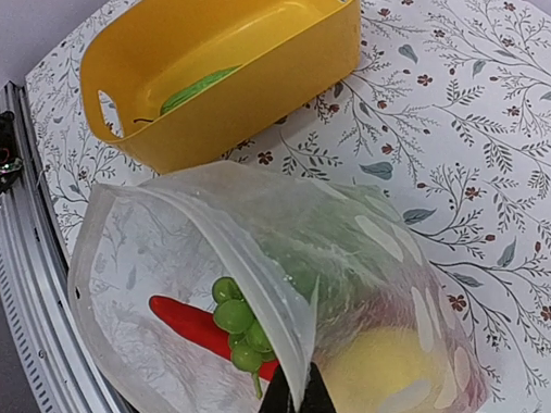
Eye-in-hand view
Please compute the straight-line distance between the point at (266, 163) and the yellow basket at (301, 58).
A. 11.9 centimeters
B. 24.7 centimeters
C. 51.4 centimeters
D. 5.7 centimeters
A.

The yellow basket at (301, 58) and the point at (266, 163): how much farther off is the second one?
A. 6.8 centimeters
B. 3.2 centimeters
A.

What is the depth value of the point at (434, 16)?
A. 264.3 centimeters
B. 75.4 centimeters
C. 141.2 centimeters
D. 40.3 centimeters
D.

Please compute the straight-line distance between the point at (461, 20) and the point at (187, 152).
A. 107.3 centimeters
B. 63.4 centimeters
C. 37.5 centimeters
C.

